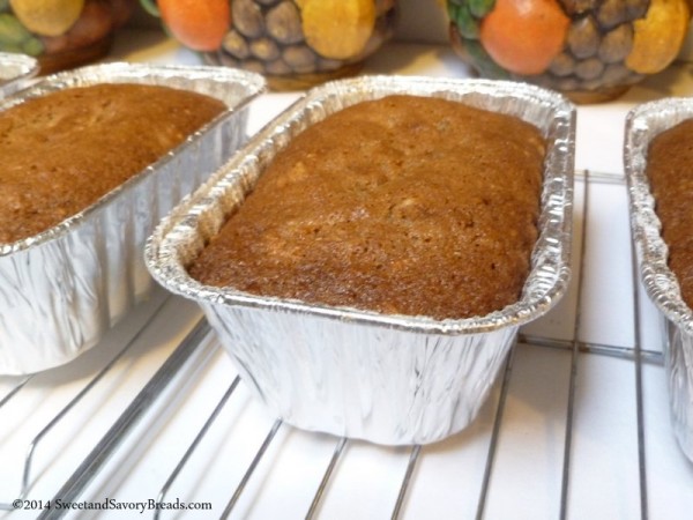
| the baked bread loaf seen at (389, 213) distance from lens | 0.30 m |
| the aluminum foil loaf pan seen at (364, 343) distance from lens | 0.26 m |
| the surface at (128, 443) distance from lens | 0.29 m |
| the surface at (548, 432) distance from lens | 0.29 m |
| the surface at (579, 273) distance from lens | 0.35 m |
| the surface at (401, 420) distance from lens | 0.28 m |
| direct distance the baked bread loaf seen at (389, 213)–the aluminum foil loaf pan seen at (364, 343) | 0.05 m |
